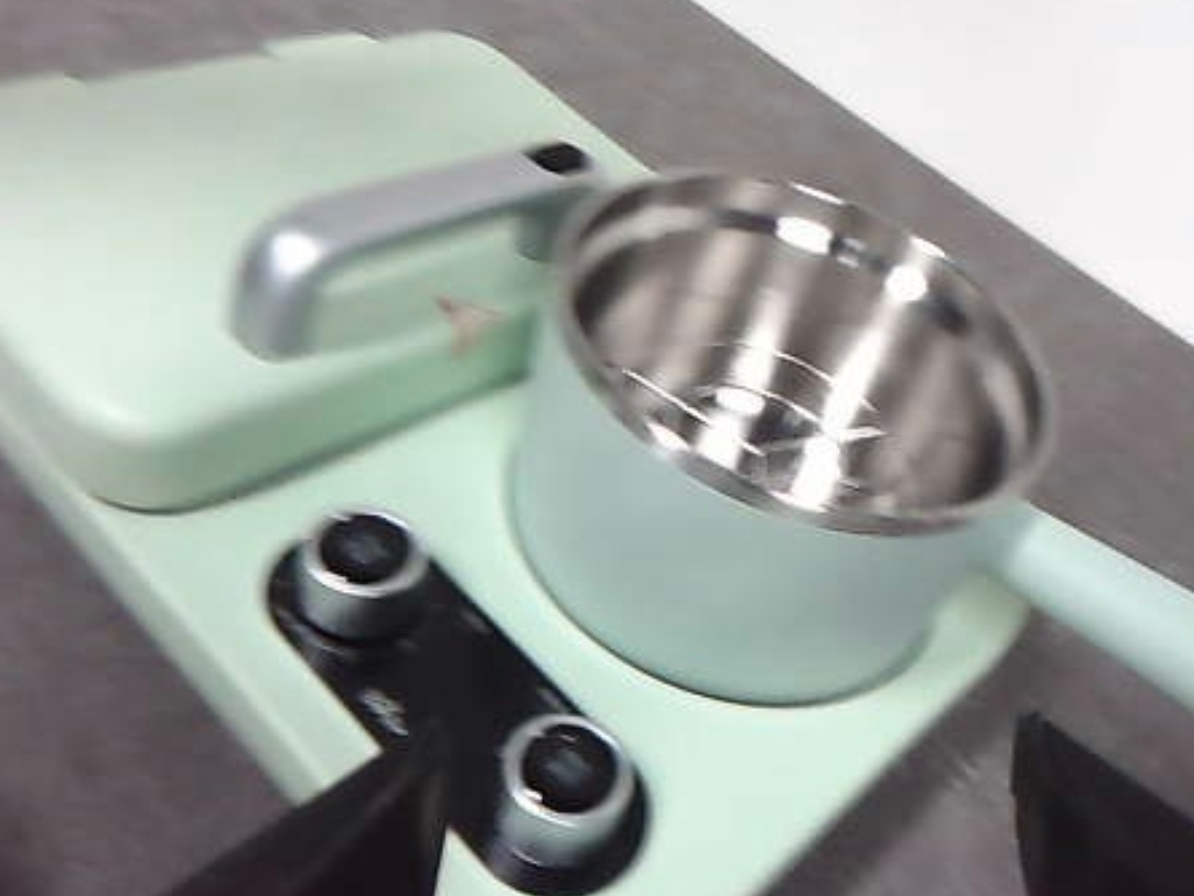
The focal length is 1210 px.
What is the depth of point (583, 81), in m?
0.72
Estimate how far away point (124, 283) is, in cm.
35.9
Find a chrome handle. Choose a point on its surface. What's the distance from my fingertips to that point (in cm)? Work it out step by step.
Where the fingertips would meet: at (740, 761), depth ≈ 12.3 cm
Chrome handle: at (336, 232), depth ≈ 34.8 cm
Ahead = object depth − fingertip depth = 34.8 − 12.3 = 22.5 cm
Right of the fingertips ≈ -11.4 cm
Down from the fingertips ≈ -9.8 cm
Total distance = √(ahead² + right² + down²) = √(22.5² + (-11.4)² + (-9.8)²) = 27.1 cm
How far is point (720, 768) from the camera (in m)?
0.34
